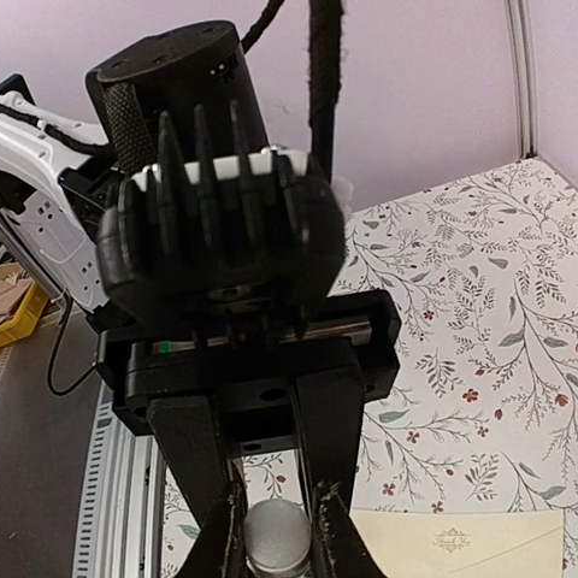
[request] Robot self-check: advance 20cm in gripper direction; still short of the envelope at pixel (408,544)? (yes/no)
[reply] no
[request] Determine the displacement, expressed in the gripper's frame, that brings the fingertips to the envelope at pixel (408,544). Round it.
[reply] right 0.13m; down 0.27m; forward 0.12m
